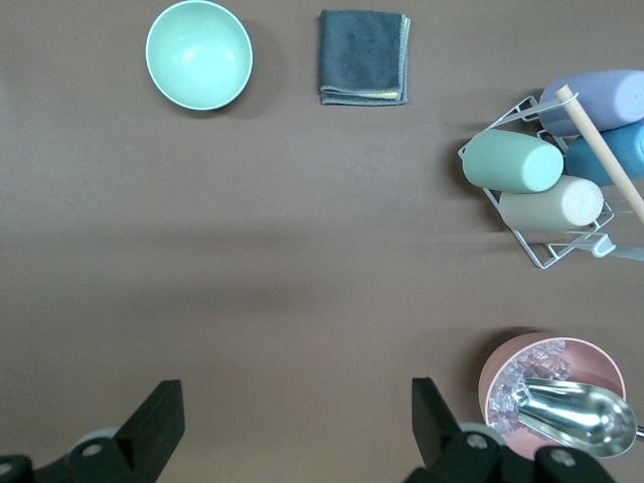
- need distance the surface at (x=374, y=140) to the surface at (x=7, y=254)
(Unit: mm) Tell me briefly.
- My estimate is 570 millimetres.
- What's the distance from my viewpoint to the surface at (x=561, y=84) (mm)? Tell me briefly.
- I'd estimate 469 millimetres.
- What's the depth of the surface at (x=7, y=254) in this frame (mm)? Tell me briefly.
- Its depth is about 574 millimetres.
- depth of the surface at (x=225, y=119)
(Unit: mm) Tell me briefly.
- About 559 millimetres from the camera.
